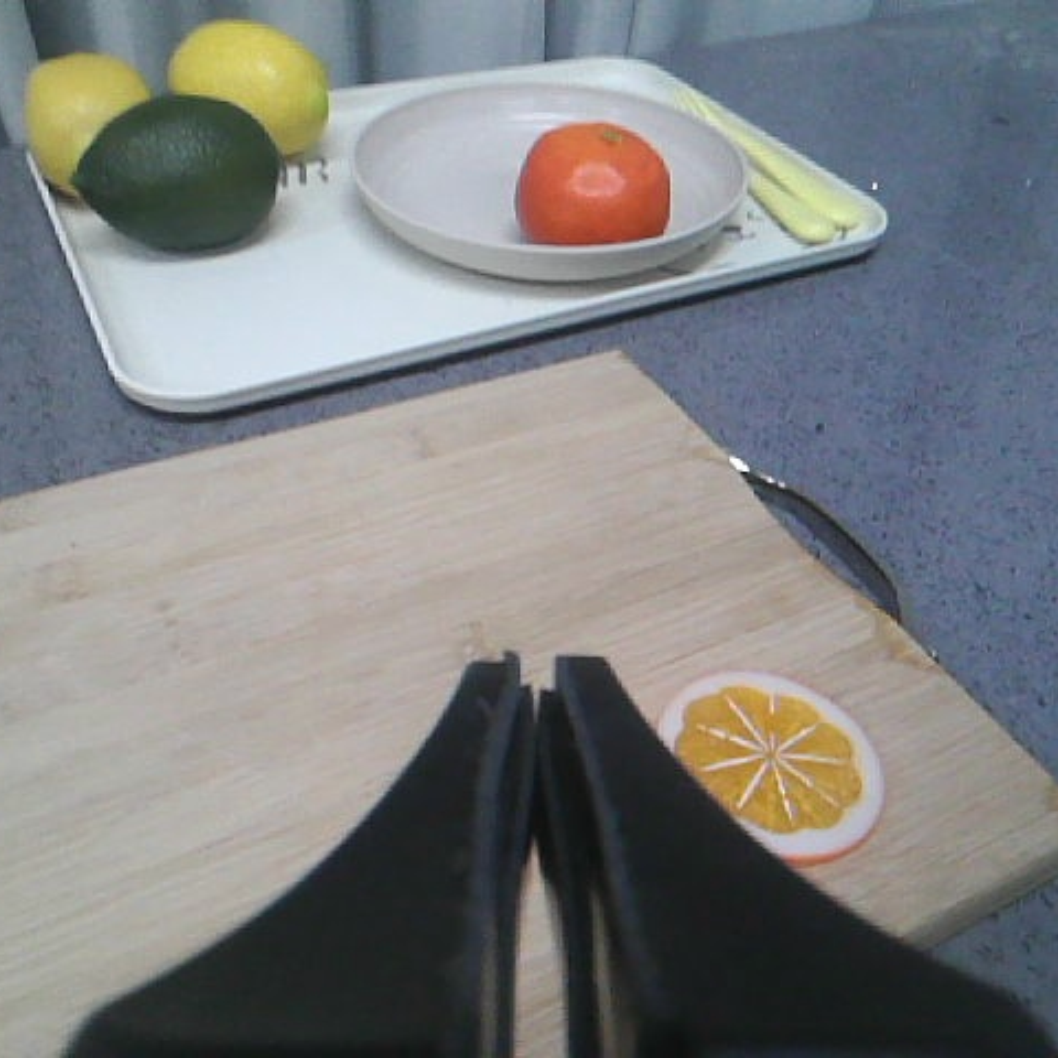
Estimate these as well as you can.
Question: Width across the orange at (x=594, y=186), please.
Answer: 6.6 cm

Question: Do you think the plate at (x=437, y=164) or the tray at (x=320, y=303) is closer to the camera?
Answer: the tray

